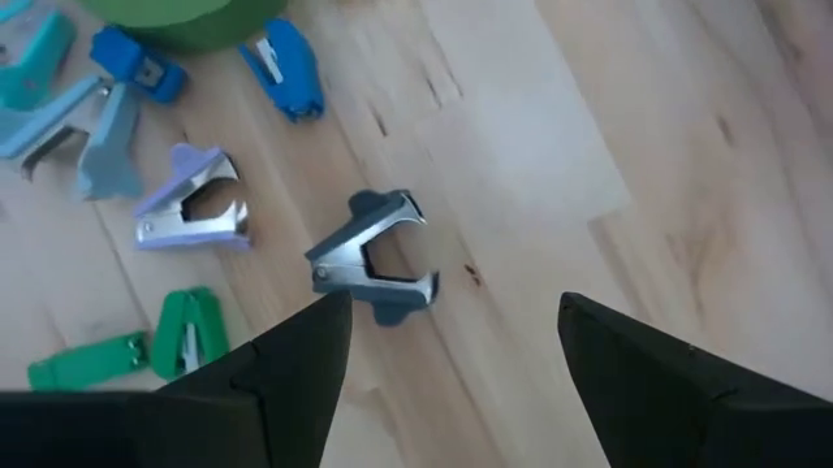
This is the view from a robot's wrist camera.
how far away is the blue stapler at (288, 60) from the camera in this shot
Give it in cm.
17.0 centimeters
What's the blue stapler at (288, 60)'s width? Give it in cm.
2.5 centimeters
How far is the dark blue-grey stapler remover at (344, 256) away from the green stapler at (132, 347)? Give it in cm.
10.6 centimeters
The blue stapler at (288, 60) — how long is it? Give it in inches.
1.5 inches
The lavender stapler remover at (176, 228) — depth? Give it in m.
0.178 meters
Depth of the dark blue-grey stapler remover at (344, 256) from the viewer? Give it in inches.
6.7 inches
